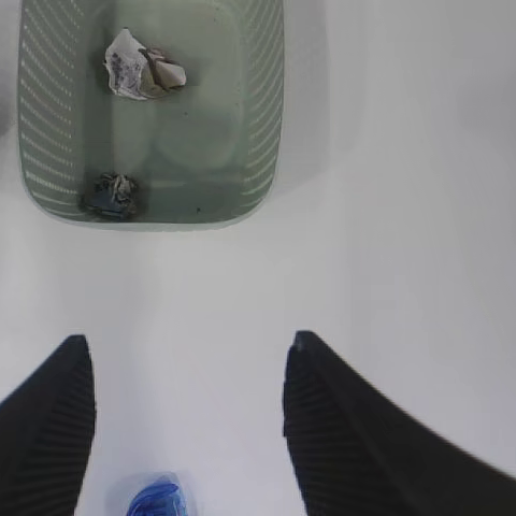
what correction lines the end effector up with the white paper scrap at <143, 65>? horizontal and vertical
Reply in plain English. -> It needs 0.9 inches left and 1.1 inches up.
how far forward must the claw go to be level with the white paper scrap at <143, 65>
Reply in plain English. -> Estimated 11.5 inches.
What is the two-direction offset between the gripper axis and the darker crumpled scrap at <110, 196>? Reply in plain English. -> The gripper should go 1.9 inches left and 2.2 inches down.
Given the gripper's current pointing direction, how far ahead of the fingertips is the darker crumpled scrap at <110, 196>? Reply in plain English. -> 10.0 inches more.
